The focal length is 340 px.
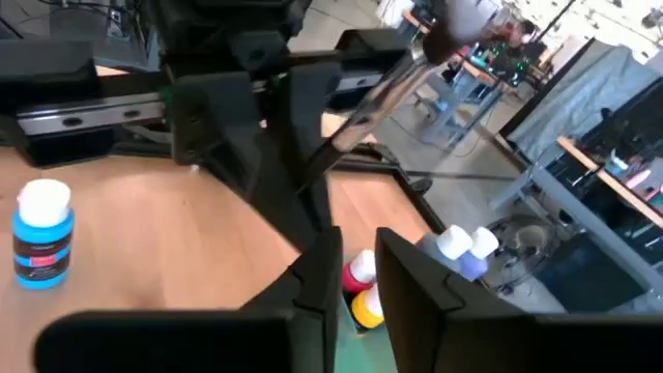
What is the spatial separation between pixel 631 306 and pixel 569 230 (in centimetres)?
61.1

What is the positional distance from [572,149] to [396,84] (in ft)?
10.296

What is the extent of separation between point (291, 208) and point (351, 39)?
3.84 inches

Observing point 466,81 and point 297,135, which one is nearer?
point 297,135

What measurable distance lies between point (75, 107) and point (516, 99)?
571.6 centimetres

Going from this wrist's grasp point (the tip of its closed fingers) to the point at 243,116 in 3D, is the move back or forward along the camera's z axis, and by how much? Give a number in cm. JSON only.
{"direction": "forward", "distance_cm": 2.8}

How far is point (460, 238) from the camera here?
332mm

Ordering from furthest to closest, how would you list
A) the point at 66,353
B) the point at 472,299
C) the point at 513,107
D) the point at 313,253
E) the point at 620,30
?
1. the point at 513,107
2. the point at 620,30
3. the point at 313,253
4. the point at 472,299
5. the point at 66,353

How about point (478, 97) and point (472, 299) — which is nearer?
point (472, 299)

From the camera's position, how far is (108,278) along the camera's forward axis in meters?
0.301

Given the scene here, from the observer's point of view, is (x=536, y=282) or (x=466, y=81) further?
(x=466, y=81)

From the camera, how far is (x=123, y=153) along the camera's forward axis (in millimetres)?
404

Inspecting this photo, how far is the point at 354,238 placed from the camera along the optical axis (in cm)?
51.0

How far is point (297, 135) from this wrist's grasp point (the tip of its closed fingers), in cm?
6.0

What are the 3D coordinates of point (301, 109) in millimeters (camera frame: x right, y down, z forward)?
(-12, -33, 151)

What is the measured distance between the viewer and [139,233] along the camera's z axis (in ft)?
1.136

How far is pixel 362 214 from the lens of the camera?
0.563 meters

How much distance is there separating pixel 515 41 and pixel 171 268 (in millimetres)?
3919

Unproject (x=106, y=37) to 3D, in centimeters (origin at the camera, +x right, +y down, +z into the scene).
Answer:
(-115.9, -75.6, 172.8)

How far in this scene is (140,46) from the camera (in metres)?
1.827

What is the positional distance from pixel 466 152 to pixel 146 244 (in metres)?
3.954

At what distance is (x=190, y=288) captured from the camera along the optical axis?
33.2 centimetres

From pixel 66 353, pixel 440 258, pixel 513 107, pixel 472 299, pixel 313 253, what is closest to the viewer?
pixel 66 353

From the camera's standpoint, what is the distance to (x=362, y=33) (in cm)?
17.5

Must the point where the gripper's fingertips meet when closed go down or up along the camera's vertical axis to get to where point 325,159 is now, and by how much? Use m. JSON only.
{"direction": "up", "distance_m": 0.027}

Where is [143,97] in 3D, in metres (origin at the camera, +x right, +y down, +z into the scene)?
(-0.076, -0.035, 0.137)

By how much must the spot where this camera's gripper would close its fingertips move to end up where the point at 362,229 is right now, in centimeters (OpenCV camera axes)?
(4.1, 5.4, 42.6)
